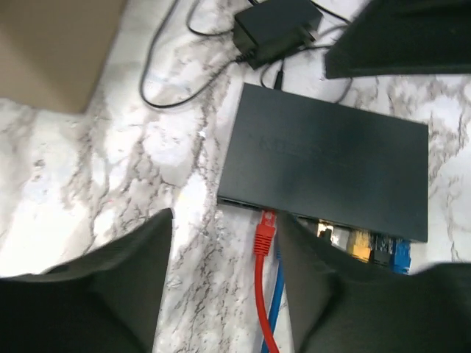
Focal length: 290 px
For the fingertips to be even with the small black power adapter, the arm must advance 18 cm.
The left/right displacement of the small black power adapter relative to the tool tip is 4 cm right.
